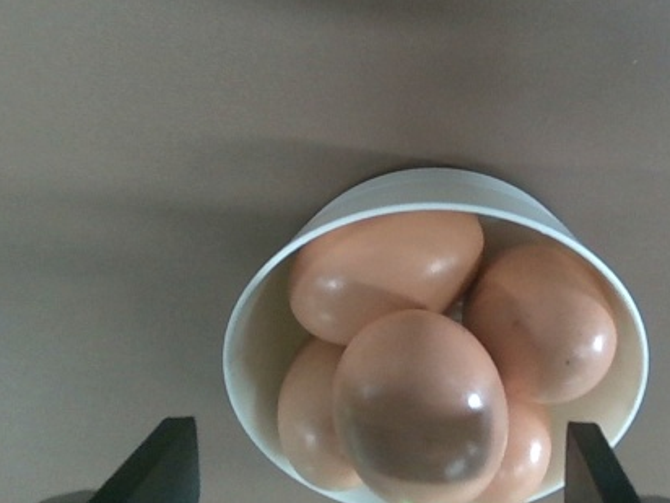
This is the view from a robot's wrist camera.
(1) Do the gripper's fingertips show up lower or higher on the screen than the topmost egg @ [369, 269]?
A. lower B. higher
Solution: A. lower
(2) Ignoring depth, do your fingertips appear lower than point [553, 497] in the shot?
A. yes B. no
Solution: B. no
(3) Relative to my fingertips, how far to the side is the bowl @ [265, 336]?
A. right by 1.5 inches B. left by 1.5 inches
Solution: B. left by 1.5 inches
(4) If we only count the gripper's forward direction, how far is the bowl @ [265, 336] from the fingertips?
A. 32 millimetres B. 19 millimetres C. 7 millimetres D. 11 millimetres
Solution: A. 32 millimetres
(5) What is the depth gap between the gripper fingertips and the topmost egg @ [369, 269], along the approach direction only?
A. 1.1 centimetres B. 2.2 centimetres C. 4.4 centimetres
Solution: A. 1.1 centimetres
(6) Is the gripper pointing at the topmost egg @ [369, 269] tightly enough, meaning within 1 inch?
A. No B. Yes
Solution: A. No
